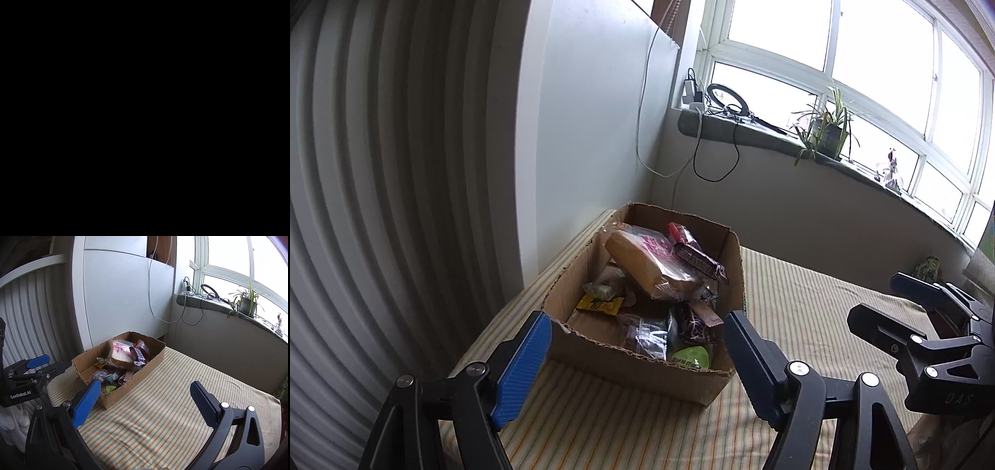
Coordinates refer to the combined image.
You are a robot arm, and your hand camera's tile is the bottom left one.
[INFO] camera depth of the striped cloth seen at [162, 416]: 0.21 m.
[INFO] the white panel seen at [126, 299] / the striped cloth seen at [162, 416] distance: 0.44 m.
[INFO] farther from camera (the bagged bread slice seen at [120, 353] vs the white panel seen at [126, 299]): The white panel.
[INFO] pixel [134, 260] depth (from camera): 0.36 m.
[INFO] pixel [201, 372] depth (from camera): 0.33 m.
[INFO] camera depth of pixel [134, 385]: 0.27 m.
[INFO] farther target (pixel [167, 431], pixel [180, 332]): Pixel [180, 332].
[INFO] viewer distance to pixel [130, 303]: 0.46 m.
